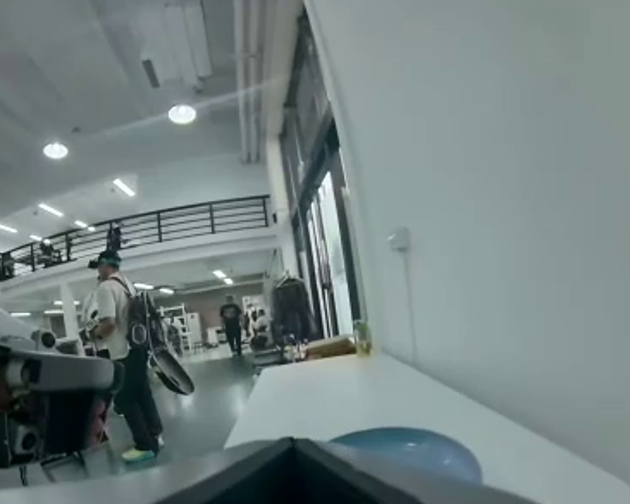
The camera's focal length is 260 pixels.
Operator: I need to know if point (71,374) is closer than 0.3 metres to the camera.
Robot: yep
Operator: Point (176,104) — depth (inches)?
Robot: 165.9
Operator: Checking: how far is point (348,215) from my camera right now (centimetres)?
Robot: 243.3
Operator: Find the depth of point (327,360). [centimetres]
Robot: 116.0
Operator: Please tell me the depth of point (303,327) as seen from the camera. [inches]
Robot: 141.0
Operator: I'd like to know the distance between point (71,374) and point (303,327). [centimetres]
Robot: 359.0
